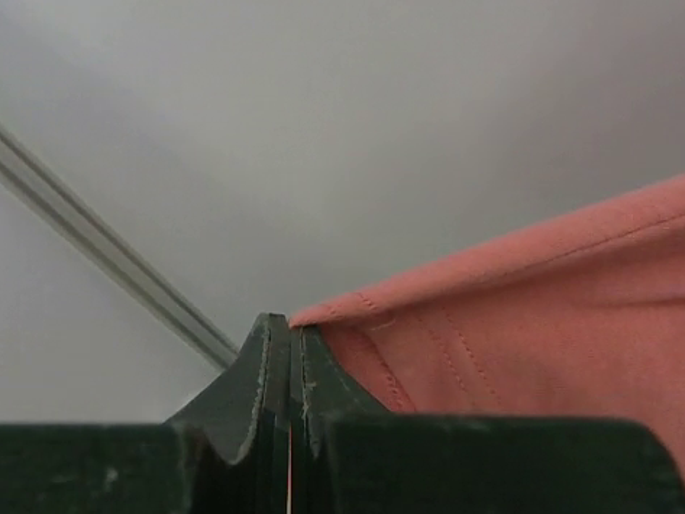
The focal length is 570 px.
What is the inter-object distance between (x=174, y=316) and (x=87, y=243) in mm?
138

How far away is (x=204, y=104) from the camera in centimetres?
49.6

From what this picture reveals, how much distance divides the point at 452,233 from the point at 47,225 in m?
0.414

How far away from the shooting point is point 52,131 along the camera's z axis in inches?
19.73

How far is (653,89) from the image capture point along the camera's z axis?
0.516 m

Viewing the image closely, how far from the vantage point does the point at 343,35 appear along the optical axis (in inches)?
18.24

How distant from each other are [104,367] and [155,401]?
77 mm

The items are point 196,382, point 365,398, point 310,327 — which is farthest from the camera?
point 196,382

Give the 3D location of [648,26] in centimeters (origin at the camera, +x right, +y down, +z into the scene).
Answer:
(24.6, -18.6, 47.7)

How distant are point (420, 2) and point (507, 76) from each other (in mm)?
103

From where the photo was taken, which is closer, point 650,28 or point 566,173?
point 650,28

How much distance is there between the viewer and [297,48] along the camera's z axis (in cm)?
46.8

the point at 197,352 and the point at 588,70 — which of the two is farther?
the point at 197,352

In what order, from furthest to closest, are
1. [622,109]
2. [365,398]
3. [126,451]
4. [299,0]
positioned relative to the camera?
[622,109] > [299,0] > [365,398] > [126,451]

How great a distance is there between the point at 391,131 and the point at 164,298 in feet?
1.043

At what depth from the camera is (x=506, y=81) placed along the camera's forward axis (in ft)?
1.644

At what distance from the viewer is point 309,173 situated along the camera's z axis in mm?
552

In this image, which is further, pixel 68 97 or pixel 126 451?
pixel 68 97

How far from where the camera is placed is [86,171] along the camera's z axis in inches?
20.96

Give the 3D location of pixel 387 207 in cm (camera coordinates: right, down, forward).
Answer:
(4.5, -5.0, 58.8)

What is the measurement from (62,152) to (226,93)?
0.170 metres

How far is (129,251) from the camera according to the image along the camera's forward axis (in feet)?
1.967

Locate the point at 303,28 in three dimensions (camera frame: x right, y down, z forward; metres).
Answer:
(-0.032, -0.184, 0.457)
